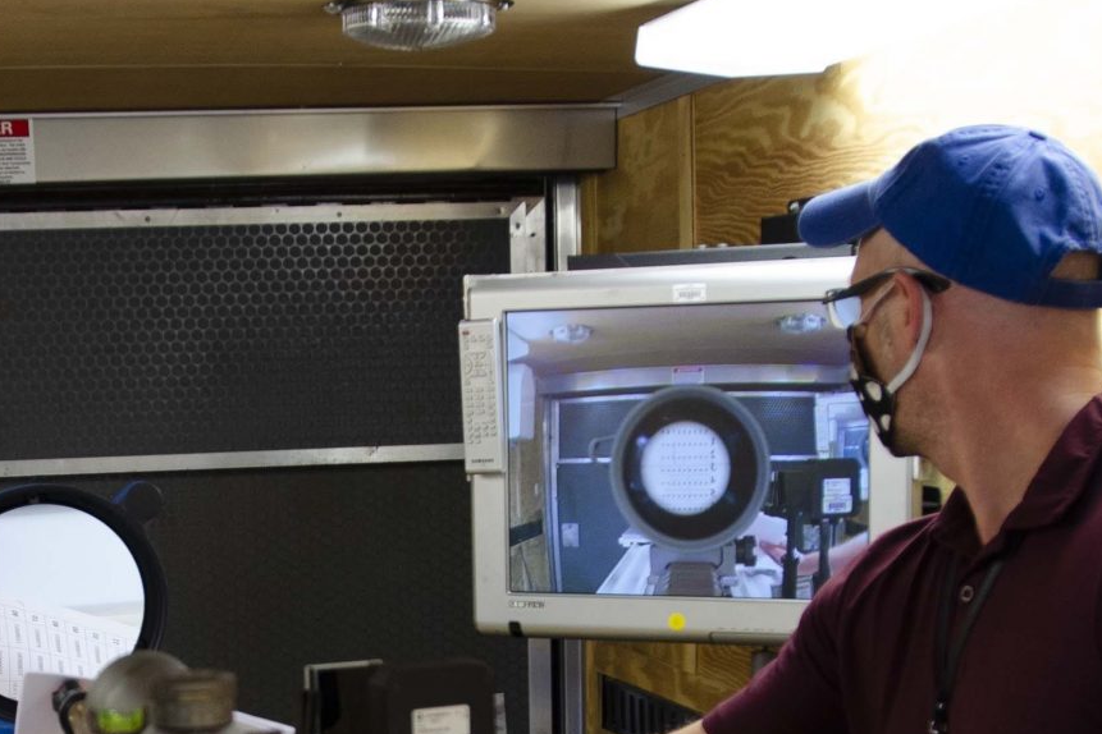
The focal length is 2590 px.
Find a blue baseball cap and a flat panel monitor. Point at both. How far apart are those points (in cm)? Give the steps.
Blue baseball cap: at (984, 216), depth: about 186.6 cm
Flat panel monitor: at (667, 448), depth: about 255.1 cm
Difference across the image: about 15.1 cm
Depth difference = 255.1 - 186.6 = 68.5 cm
Distance = sqrt(difference across the image^2 + depth difference^2) = sqrt(15.1^2 + 68.5^2) = 70.1 cm
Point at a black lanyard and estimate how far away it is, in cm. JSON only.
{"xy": [942, 720], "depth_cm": 185.3}
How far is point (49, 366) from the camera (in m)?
3.136
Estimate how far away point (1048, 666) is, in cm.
175.1
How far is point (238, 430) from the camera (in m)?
3.182
